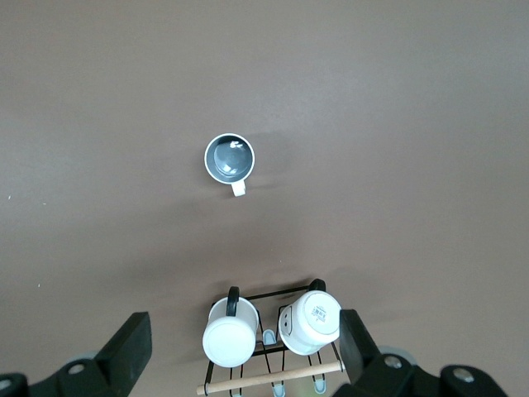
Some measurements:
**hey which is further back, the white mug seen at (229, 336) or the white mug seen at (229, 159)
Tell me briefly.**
It would be the white mug seen at (229, 159).

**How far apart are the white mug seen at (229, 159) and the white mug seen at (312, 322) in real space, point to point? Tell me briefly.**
My estimate is 12.9 inches.

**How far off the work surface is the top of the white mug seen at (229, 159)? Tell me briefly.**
It reaches 1.9 inches.

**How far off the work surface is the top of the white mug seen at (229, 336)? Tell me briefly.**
Its top is 6.5 inches up.

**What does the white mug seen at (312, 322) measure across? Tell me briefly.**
Looks like 3.1 inches.

